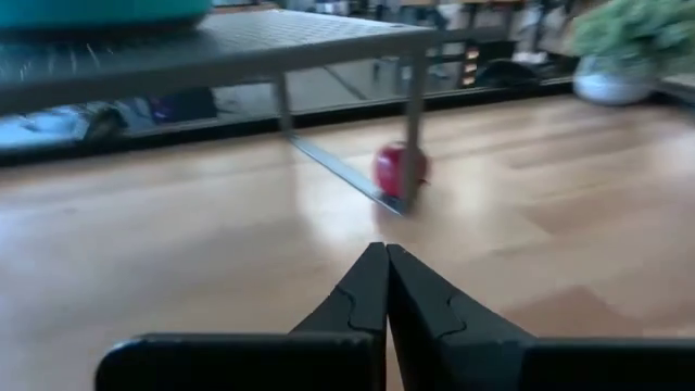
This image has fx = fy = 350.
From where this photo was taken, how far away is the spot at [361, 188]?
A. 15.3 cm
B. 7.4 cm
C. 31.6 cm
C

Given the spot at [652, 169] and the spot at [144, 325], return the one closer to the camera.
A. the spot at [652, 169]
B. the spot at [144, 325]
B

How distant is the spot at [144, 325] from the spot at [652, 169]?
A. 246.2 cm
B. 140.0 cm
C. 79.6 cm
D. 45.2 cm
D

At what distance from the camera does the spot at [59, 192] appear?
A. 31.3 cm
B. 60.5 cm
A

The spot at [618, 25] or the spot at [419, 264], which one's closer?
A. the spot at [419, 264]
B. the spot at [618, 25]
A

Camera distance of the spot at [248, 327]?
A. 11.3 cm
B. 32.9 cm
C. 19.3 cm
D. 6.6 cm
C

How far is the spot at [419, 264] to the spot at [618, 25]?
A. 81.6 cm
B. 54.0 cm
B

